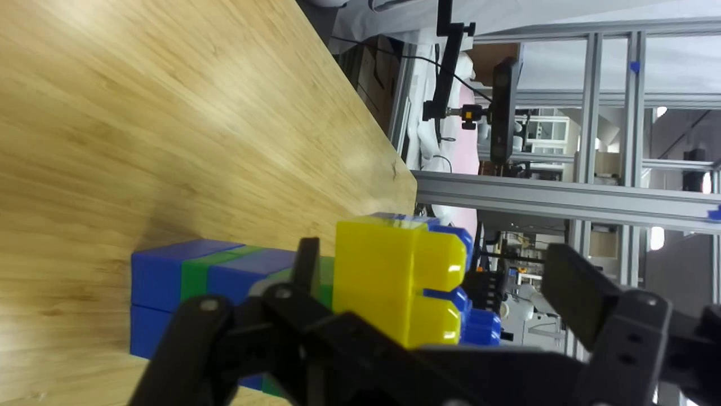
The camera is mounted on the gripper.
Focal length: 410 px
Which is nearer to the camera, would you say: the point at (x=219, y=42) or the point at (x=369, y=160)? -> The point at (x=219, y=42).
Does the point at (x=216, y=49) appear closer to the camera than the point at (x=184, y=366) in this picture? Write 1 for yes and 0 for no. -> 0
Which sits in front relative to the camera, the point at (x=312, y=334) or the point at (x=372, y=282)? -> The point at (x=312, y=334).
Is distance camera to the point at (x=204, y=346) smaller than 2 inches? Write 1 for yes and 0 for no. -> 0
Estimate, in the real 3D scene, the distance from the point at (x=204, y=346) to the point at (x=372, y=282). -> Approx. 3.2 inches.
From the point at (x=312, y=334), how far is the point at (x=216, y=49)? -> Approx. 10.2 inches.
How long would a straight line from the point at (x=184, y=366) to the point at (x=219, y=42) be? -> Approx. 10.4 inches.
